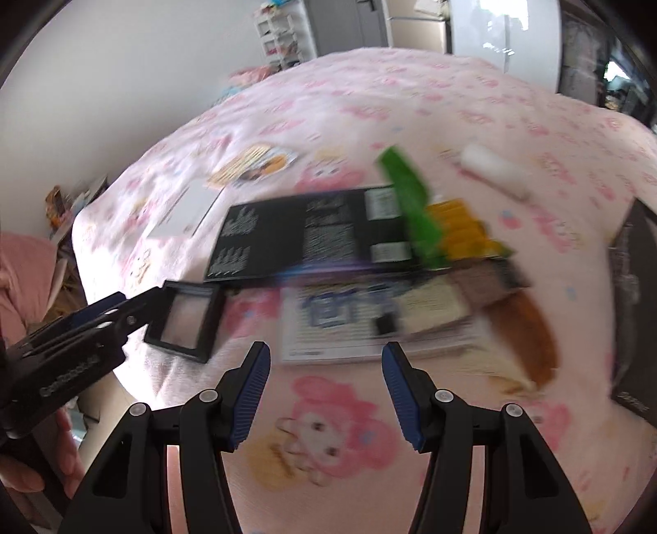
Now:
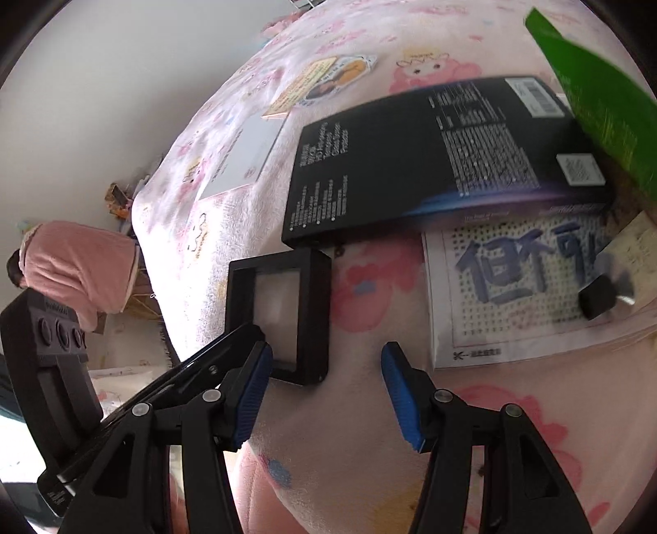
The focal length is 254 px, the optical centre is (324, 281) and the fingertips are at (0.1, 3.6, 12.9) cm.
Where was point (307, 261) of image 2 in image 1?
[215, 293]
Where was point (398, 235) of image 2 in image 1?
[273, 287]
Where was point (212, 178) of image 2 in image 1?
[158, 223]
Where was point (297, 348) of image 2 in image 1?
[196, 341]
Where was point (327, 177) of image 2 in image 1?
[237, 245]
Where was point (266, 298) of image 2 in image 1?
[181, 310]
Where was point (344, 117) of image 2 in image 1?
[257, 206]
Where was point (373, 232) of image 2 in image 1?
[258, 283]
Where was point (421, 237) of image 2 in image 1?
[285, 289]
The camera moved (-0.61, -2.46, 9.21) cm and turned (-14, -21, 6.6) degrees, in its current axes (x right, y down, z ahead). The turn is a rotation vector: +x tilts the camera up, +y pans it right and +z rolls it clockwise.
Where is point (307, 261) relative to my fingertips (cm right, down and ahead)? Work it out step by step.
Same point in image 1: (215, 293)
Lens distortion: too large to triangulate
Depth ≈ 12.7 cm
Right of the camera = (x − centre x) × depth ÷ focal length = (307 − 324) × 12.7 ÷ 254 = -0.8 cm
Down from the camera = (y − centre y) × depth ÷ focal length = (261 − 281) × 12.7 ÷ 254 = -1.0 cm
Offset = (right, down, depth) − fingertips = (-0.8, -1.0, 12.7) − (0.1, 3.6, 12.9) = (-0.9, -4.6, -0.2) cm
Between the fingers? no
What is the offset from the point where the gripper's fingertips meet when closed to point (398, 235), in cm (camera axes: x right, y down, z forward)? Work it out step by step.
Same point in image 1: (273, 287)
Lens distortion: too large to triangulate
Depth ≈ 12.5 cm
Right of the camera ≈ 3.8 cm
Down from the camera ≈ -2.3 cm
Offset = (right, down, depth) − fingertips = (3.8, -2.3, 12.5) − (0.1, 3.6, 12.9) = (3.7, -5.9, -0.4) cm
Between the fingers? no
